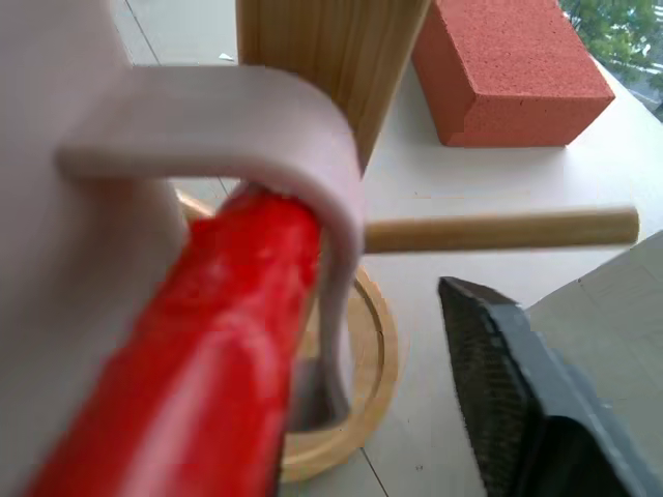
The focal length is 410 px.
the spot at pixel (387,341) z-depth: 0.197 m.
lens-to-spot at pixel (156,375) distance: 0.038 m.
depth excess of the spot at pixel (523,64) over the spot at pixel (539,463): 0.226 m.
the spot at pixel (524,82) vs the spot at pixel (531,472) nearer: The spot at pixel (531,472).
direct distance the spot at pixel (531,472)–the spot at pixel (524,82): 0.282 m.
